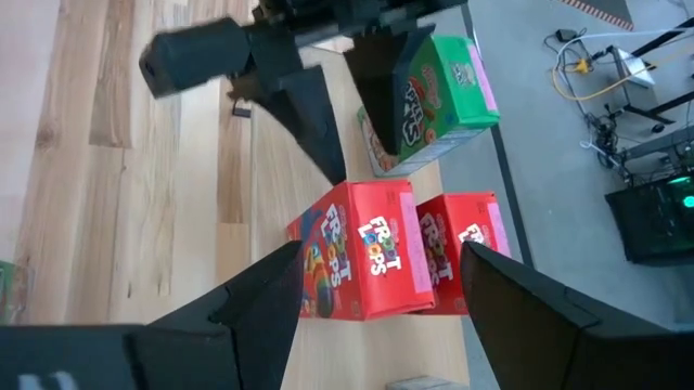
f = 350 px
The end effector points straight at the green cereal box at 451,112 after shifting 0.06m to the right and 0.03m up.
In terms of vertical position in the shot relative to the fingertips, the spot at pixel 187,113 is further up.
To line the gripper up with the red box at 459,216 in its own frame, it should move 0.06m to the right and 0.03m down.
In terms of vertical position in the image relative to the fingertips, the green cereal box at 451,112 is further up.
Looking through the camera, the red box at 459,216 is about 0.21m away.
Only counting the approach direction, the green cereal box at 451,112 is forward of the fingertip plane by 0.16m.
